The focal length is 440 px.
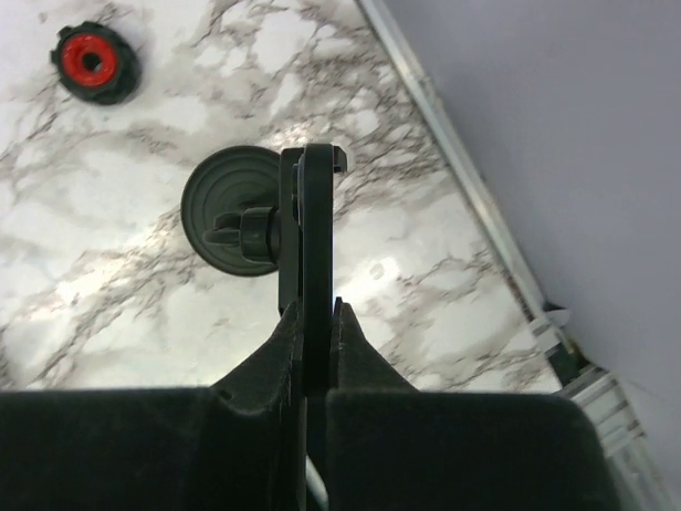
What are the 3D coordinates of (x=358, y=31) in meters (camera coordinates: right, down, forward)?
(0.016, -0.191, 0.367)

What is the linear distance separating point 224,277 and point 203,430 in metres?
0.361

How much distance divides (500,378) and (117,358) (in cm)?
37.0

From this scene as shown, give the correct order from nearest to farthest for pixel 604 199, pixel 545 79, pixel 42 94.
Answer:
pixel 545 79 → pixel 604 199 → pixel 42 94

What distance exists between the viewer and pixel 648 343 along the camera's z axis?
364 millimetres

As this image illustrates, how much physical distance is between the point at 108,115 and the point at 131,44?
0.059 meters

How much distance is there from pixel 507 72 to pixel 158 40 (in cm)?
27.3

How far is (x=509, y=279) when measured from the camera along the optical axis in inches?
16.95

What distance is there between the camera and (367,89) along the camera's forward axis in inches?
14.83

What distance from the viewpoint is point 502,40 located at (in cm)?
29.5

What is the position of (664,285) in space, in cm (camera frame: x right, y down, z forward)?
(22.9, 2.1, 30.2)

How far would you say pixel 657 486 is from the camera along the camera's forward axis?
1.613 ft

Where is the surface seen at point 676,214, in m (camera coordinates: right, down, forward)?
(0.200, -0.025, 0.255)

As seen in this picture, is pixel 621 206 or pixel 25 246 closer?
pixel 621 206

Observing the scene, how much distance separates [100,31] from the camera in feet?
1.032

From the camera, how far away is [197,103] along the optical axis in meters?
0.359

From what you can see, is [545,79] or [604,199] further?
[604,199]

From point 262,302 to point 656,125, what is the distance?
314mm

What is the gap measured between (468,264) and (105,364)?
0.346m

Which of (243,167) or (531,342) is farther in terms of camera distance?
(531,342)

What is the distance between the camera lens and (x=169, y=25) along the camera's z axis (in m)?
0.346

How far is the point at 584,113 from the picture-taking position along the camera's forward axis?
27.0cm

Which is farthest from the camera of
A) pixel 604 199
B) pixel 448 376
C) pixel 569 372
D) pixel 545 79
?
pixel 569 372
